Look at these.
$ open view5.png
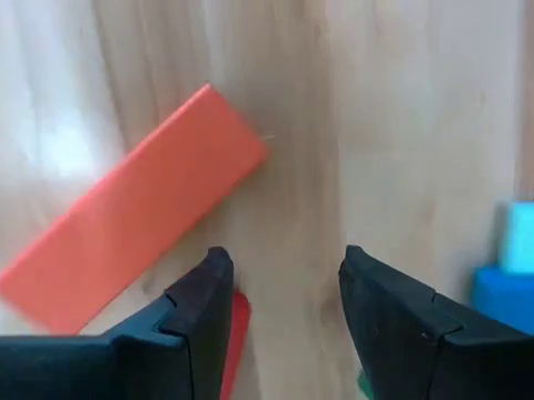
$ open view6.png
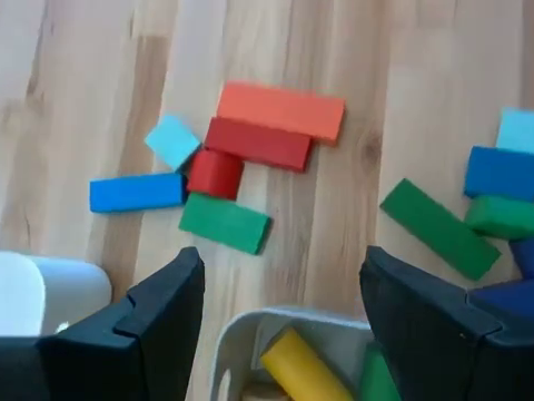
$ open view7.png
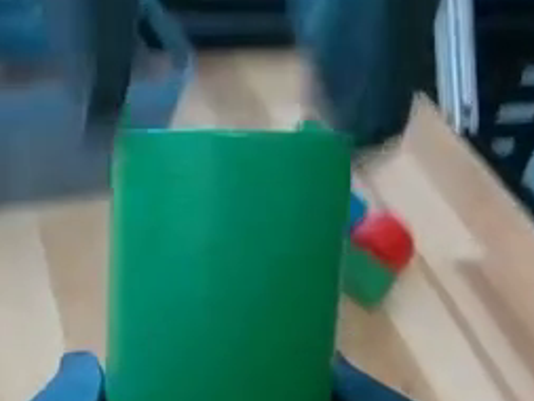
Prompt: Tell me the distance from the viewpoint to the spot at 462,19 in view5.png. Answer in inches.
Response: 5.7 in.

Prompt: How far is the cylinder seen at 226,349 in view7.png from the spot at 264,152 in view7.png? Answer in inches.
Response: 0.9 in.

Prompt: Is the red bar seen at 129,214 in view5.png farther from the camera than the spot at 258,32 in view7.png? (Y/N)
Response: N.

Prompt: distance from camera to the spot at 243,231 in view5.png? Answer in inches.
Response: 5.3 in.

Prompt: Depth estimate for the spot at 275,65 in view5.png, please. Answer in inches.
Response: 5.0 in.

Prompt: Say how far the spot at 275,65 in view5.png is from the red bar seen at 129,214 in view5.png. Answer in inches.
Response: 2.8 in.

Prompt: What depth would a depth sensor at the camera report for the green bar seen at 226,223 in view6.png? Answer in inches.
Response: 10.0 in.

